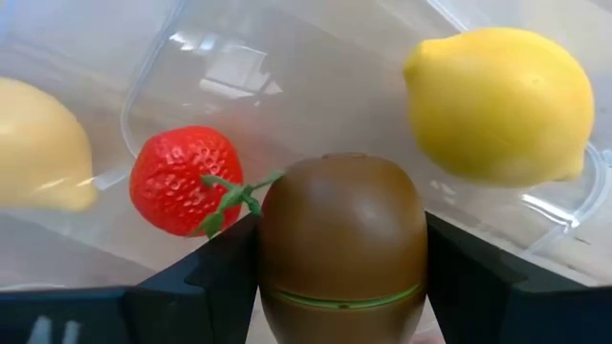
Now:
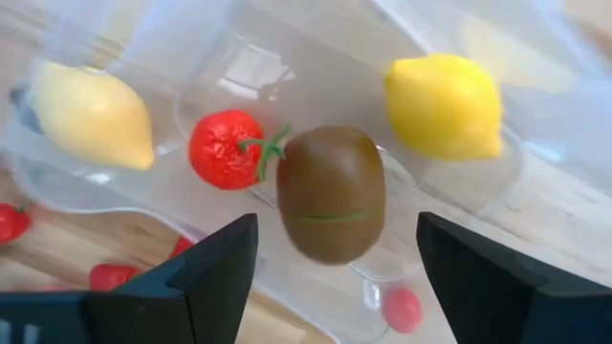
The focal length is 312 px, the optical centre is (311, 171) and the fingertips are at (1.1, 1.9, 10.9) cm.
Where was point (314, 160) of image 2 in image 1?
[316, 208]
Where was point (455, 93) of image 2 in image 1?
[518, 85]
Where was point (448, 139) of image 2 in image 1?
[504, 154]
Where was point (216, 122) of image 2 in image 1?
[170, 145]
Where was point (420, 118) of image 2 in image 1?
[462, 127]
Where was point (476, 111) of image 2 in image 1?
[554, 112]
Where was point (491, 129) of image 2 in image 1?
[576, 137]
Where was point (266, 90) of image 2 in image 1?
[244, 96]
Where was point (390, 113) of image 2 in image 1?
[415, 119]
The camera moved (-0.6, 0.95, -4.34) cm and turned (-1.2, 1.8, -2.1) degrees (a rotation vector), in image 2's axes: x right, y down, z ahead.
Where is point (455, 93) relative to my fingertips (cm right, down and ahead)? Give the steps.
In image 1: (518, 85)
Lens distortion: small
Corrected for the turn = (518, 85) rotated by (1.2, -1.8, 2.1) degrees = (508, 87)
Shift in x = 508 − 455 = 53 px
Pixels from centre = 508 − 311 = 197 px
Depth = (focal length × move right − pixels from centre × move ahead) / shift = (312 × (-0.6) − 197 × (-4.34)) / 53 = (-187.2 − (-854.98)) / 53 = 667.78 / 53 = 12.6 cm
Right of the camera = (x − centre x) × depth / focal length = (455 − 311) × 12.6 / 312 = 5.8 cm
Down from the camera = (y − centre y) × depth / focal length = (93 − 171) × 12.6 / 312 = -3.1 cm
Offset = (right, down, depth) − fingertips = (5.8, -3.1, 12.6) − (1.1, 1.9, 10.9) = (4.7, -5.0, 1.7) cm
If I closed now, would that point be between the fingertips? no
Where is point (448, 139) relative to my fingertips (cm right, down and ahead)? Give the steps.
In image 1: (504, 154)
Lens distortion: small
Corrected for the turn = (504, 154) rotated by (1.2, -1.8, 2.1) degrees = (492, 155)
Shift in x = 492 − 448 = 44 px
Pixels from centre = 492 − 311 = 181 px
Depth = (focal length × move right − pixels from centre × move ahead) / shift = (312 × (-0.6) − 181 × (-4.34)) / 44 = (-187.2 − (-785.54)) / 44 = 598.34 / 44 = 13.6 cm
Right of the camera = (x − centre x) × depth / focal length = (448 − 311) × 13.6 / 312 = 6.0 cm
Down from the camera = (y − centre y) × depth / focal length = (139 − 171) × 13.6 / 312 = -1.4 cm
Offset = (right, down, depth) − fingertips = (6.0, -1.4, 13.6) − (1.1, 1.9, 10.9) = (4.9, -3.3, 2.7) cm
If I closed now, would that point be between the fingertips? no
